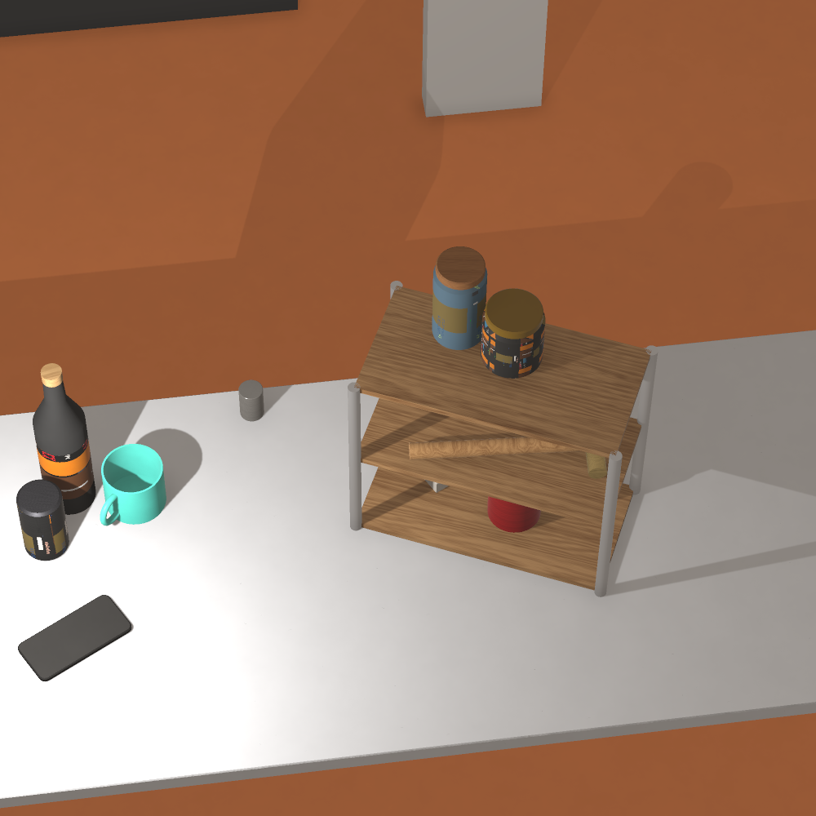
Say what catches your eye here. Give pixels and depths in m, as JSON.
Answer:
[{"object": "cylinder", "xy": [251, 400], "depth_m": 4.230}, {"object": "mug", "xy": [132, 485], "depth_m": 4.197}]

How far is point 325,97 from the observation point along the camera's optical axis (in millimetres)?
5864

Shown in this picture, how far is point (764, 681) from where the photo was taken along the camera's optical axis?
4004 mm

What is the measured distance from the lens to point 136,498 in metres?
4.106

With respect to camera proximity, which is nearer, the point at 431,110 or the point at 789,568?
the point at 789,568

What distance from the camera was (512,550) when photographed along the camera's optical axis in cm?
412.4

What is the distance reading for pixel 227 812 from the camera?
4.860 meters

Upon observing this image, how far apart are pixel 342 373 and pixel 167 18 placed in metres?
1.015

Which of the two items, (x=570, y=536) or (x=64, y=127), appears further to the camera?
(x=64, y=127)

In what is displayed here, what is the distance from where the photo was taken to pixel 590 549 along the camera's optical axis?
4126 mm

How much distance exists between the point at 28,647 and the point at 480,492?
0.686 metres

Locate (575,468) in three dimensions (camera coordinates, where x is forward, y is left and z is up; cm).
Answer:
(400.9, -24.0, -8.7)

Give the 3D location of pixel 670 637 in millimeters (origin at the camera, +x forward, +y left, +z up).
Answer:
(4048, -379, -332)

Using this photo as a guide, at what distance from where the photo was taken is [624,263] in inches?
220.49

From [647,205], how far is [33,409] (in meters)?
1.313

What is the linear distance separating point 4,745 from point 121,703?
0.569 feet

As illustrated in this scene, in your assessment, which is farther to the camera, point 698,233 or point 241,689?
point 698,233

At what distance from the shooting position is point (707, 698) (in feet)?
13.081
